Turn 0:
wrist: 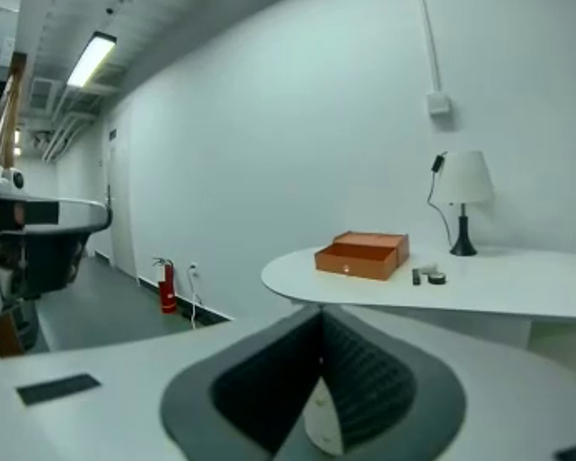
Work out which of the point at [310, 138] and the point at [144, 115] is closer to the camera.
point at [310, 138]
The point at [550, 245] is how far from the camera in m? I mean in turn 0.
0.67
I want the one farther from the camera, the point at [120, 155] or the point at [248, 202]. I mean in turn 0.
point at [120, 155]
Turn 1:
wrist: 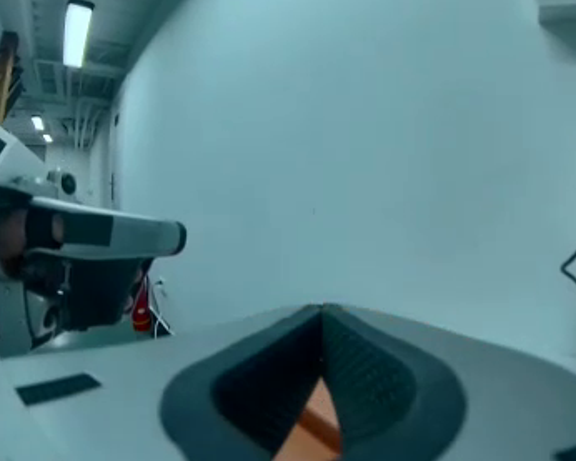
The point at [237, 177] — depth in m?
0.80
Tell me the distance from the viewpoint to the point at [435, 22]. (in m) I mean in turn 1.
0.31
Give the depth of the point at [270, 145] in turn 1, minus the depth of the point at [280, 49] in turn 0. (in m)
-0.55
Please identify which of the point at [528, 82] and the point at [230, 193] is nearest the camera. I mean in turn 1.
point at [528, 82]
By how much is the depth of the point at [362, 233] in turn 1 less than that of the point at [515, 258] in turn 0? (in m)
0.13
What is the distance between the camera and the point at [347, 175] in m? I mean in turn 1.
0.51
